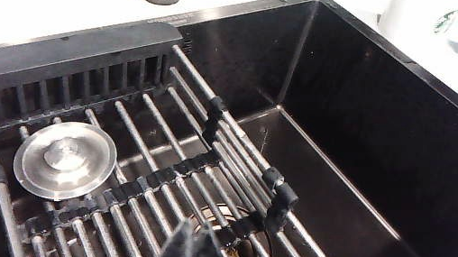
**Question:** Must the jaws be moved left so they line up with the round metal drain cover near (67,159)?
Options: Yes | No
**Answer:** Yes

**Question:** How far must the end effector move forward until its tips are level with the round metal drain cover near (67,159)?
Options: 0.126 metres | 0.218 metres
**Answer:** 0.218 metres

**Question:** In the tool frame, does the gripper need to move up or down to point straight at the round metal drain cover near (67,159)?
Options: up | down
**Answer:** down

